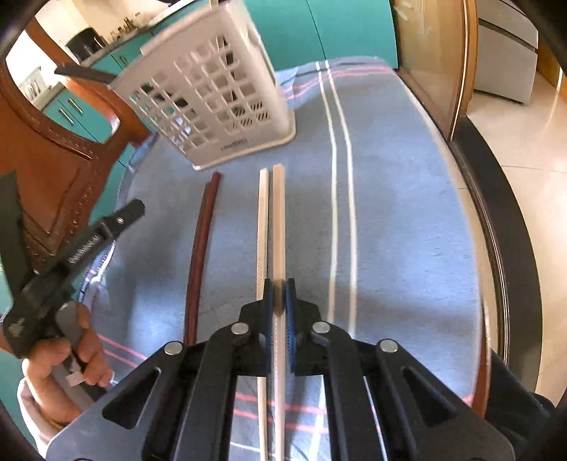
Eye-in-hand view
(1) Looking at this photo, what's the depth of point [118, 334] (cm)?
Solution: 16.8
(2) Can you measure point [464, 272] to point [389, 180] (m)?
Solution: 0.085
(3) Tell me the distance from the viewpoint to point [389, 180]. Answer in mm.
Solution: 145
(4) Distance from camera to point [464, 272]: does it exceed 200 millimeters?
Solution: nope
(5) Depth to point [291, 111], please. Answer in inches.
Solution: 8.9
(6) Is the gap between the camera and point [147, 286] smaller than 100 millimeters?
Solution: nope
